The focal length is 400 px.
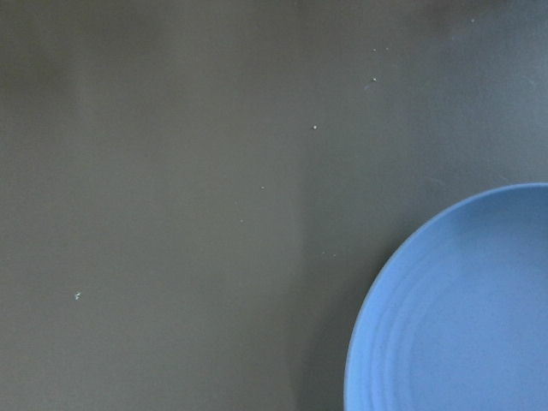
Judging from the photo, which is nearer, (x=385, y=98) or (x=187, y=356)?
(x=187, y=356)

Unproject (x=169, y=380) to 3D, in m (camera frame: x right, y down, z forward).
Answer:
(-0.061, 0.100, 0.230)

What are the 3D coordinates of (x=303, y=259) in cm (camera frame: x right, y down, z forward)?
(1.8, 3.1, 24.0)

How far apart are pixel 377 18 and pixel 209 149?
0.450 feet

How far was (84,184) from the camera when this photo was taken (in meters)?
0.237

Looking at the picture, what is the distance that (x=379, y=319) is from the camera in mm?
228

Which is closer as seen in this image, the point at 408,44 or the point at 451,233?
the point at 451,233

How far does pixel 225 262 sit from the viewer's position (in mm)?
237

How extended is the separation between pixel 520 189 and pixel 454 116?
59 millimetres

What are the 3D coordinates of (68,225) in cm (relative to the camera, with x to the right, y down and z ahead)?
(-12.2, 1.0, 23.5)

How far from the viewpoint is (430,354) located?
0.235 meters

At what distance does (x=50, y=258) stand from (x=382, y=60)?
9.28 inches

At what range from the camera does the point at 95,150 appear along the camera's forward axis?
23.9cm

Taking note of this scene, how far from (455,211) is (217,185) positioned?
14.0 cm

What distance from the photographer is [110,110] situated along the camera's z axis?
242 millimetres

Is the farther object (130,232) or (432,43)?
(432,43)

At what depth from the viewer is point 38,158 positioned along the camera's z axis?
23.7cm

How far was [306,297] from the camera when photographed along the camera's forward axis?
9.36 inches

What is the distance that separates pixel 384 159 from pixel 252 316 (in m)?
0.125

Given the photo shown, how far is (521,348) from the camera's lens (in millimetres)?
238

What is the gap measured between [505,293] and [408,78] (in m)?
0.146
